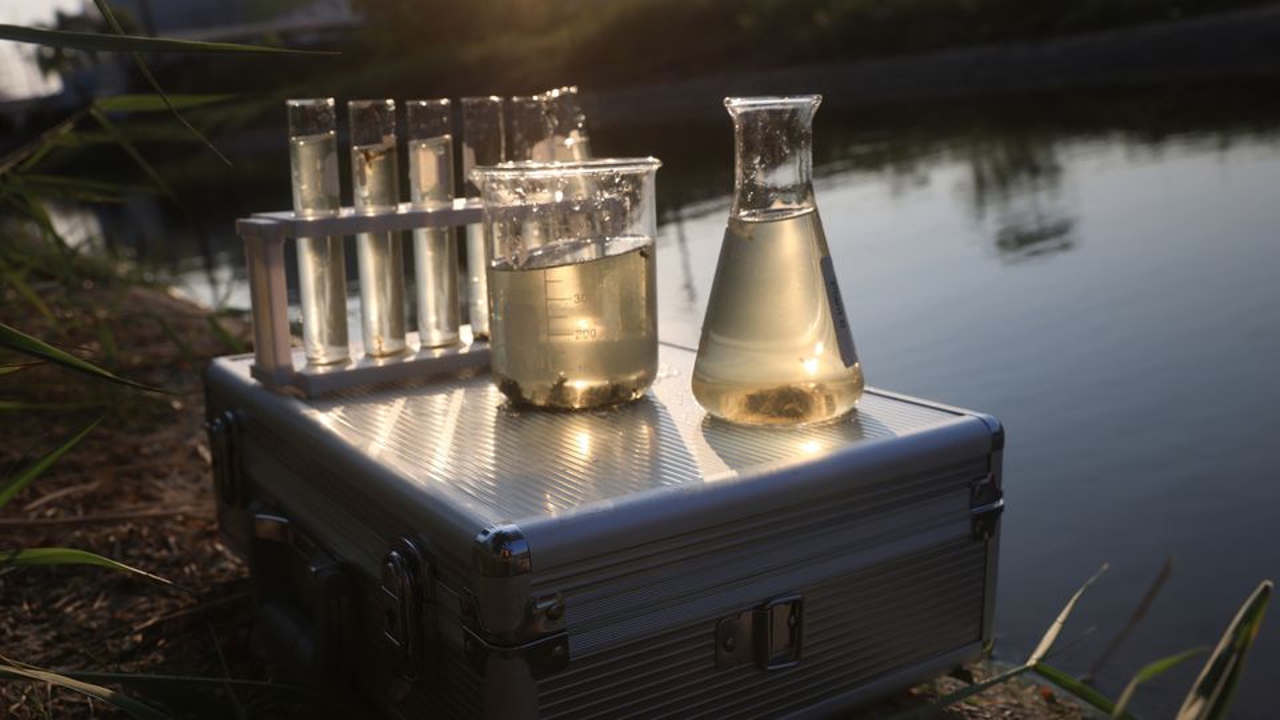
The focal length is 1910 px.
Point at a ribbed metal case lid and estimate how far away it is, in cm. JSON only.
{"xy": [591, 446], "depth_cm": 83.9}
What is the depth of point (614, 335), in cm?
87.6
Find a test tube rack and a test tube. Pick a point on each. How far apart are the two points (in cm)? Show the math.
Test tube rack: pixel (276, 300), depth: about 95.4 cm
Test tube: pixel (318, 250), depth: about 94.6 cm
Difference across the image: about 3.3 cm
Depth difference = 95.4 - 94.6 = 0.8 cm
Straight-line distance = sqrt(difference across the image^2 + depth difference^2) = sqrt(3.3^2 + 0.8^2) = 3.4 cm
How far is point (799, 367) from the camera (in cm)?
83.6
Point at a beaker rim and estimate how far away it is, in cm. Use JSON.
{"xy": [567, 167], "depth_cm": 87.0}
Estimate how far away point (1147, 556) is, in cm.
110.6
